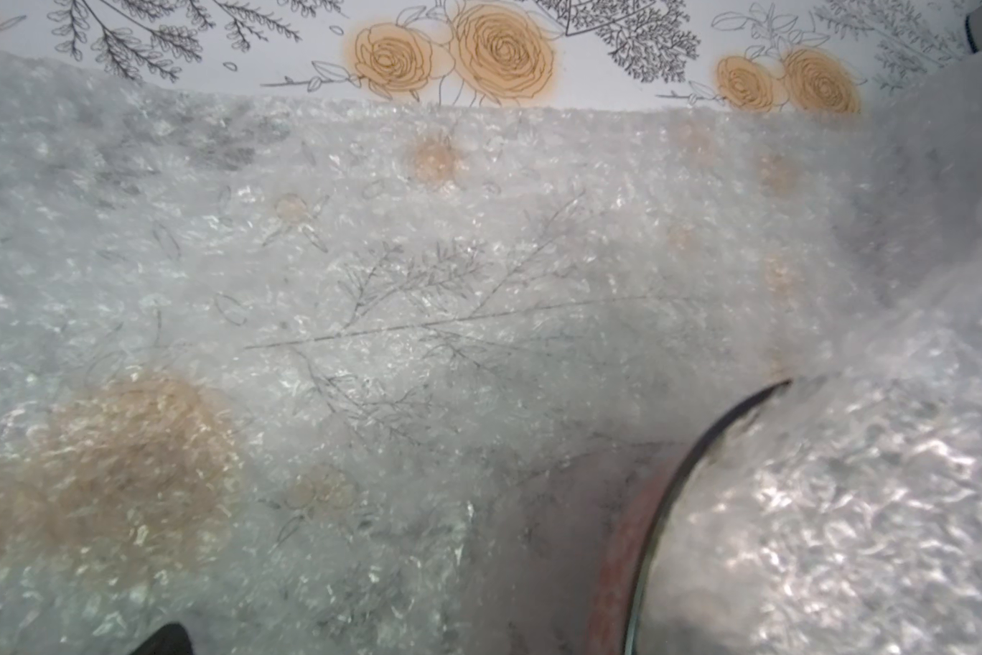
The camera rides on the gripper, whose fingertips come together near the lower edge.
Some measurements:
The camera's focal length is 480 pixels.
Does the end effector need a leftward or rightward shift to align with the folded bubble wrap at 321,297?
The answer is left.
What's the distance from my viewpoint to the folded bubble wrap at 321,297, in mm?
The depth is 137 mm.
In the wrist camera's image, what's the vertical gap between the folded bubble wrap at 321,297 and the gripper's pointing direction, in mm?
Around 43 mm up, I think.
